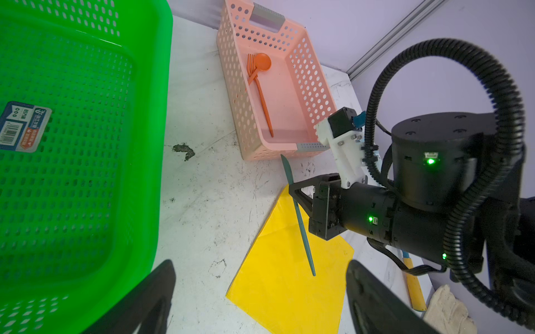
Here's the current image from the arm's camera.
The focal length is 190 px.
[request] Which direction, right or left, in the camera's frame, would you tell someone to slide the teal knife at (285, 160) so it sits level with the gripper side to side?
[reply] Left.
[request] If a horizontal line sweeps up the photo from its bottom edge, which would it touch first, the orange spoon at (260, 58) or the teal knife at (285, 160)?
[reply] The teal knife.
